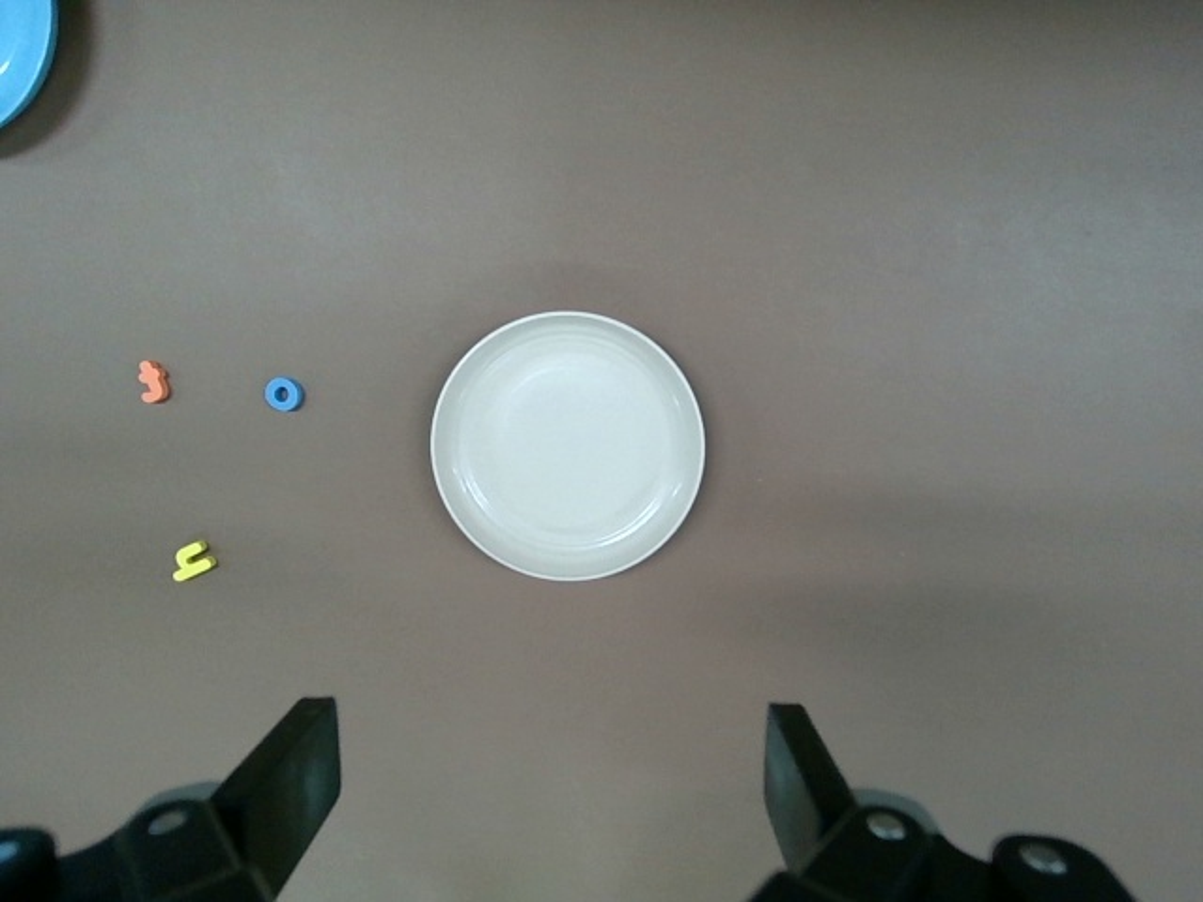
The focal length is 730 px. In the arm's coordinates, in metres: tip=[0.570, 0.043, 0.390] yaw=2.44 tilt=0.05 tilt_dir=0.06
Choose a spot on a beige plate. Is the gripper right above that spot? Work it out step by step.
Beige plate: pixel (568, 446)
Spot straight below the gripper: (605, 455)
Gap right in the image ≈ -0.027 m
Gap up in the image ≈ 0.007 m
Image right, in the arm's axes = (cos(yaw), sin(yaw)) = (cos(2.44), sin(2.44)) = (-0.764, 0.645)
Image up, in the arm's axes = (-sin(yaw), cos(yaw)) = (-0.645, -0.764)
Move = gap right · image right + gap up · image up = -0.027 · (-0.764, 0.645) + 0.007 · (-0.645, -0.764) = (0.016, -0.023) m
New position = tip + move = (0.570, 0.043) + (0.016, -0.023) = (0.586, 0.020) m
Distance to move = √(0.016² + (-0.023)²) = 0.028 m
Lined up (within 0.02 m)? 0.028 ≥ 0.02, so no
